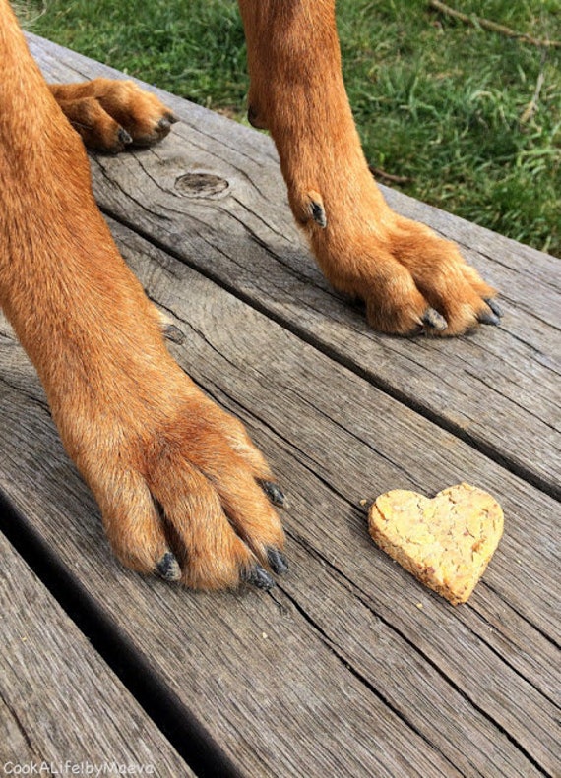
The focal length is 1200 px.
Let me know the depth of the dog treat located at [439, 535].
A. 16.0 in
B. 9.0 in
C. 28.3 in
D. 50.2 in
A. 16.0 in
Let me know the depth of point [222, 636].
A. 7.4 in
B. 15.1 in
B. 15.1 in
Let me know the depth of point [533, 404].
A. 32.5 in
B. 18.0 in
B. 18.0 in
